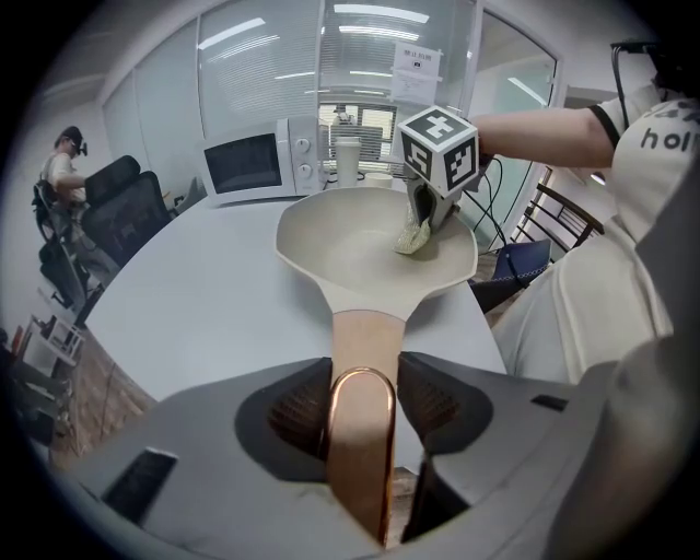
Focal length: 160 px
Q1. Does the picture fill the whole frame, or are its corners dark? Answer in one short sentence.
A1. The corners are dark, as the wide-angle lens gives a rounded view.

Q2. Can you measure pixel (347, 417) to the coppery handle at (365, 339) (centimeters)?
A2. 5.7

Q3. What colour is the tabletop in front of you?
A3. White

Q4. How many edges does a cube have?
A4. Twelve edges

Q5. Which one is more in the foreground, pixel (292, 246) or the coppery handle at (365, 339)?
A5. coppery handle at (365, 339)

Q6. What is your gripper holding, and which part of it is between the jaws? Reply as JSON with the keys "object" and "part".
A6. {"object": "frying pan", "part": "handle"}

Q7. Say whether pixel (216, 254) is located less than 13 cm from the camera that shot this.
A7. no

